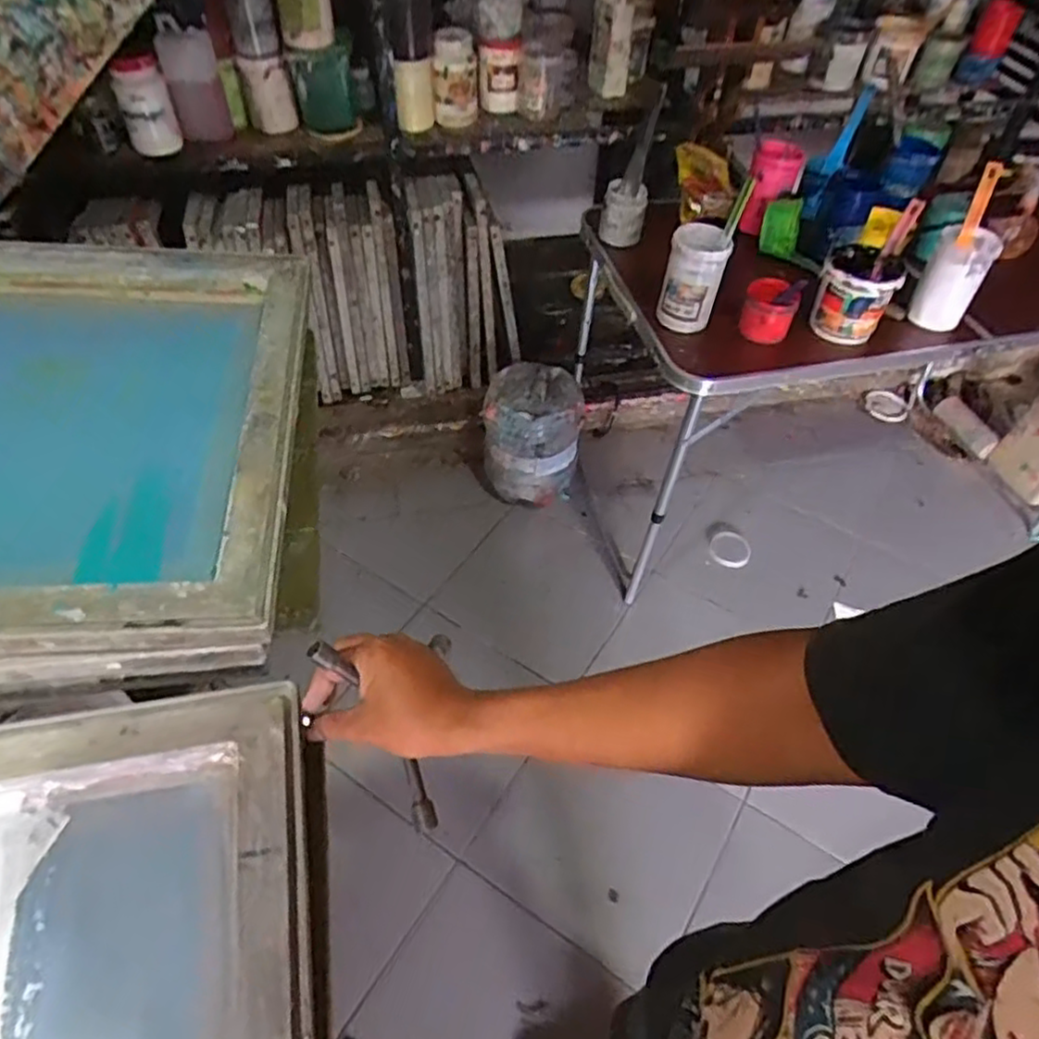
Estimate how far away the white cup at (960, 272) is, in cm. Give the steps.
Edge pixels: (980, 227), (928, 331)
Actual span: about 20.2 cm
Span in the image = sqrt((980 - 928)^2 + (331 - 227)^2) = 116 px
Focal length: about 710 px
Depth = focal length * actual span / span in the image = 710 * 20.2 / 116 = 123.6 cm
